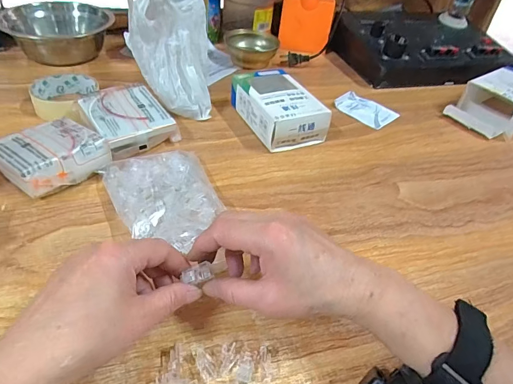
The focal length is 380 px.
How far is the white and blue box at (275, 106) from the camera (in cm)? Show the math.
Opposite edges: (240, 74), (319, 143)
True span ≈ 14.4 cm
Span in the image = sqrt((319 - 240)^2 + (143 - 74)^2) = 105 px
Depth = focal length * true span / span in the image = 380 * 14.4 / 105 = 52.1 cm
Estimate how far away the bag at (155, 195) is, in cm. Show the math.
Opposite edges: (134, 156), (187, 253)
True span ≈ 11.2 cm
Span in the image = sqrt((187 - 134)^2 + (253 - 156)^2) = 111 px
Depth = focal length * true span / span in the image = 380 * 11.2 / 111 = 38.3 cm
